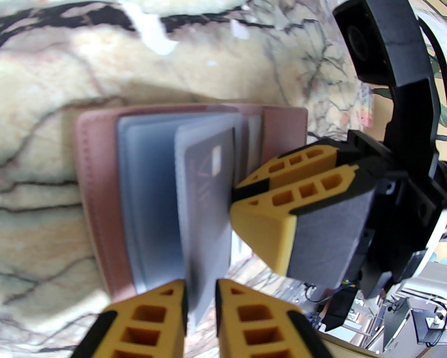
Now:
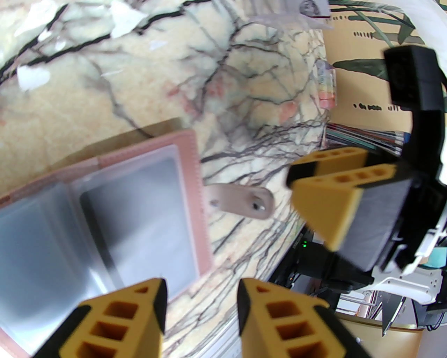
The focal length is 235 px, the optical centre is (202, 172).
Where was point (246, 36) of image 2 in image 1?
[328, 53]
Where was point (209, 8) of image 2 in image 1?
[313, 27]
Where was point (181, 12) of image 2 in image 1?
[302, 26]
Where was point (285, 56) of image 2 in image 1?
[345, 75]
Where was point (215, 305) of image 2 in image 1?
hidden
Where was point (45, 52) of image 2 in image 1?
[246, 18]
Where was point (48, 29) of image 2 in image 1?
[247, 5]
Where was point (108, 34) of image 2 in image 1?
[274, 25]
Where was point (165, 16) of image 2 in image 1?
[296, 26]
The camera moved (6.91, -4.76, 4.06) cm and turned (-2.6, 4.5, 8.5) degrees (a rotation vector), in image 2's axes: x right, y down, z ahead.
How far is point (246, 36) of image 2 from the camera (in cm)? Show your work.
Match in image 1: (328, 53)
Lens distortion: too large to triangulate
Estimated depth: about 17.4 cm
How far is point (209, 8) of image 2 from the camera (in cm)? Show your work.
Match in image 1: (313, 27)
Lens distortion: too large to triangulate
Estimated depth: about 13.6 cm
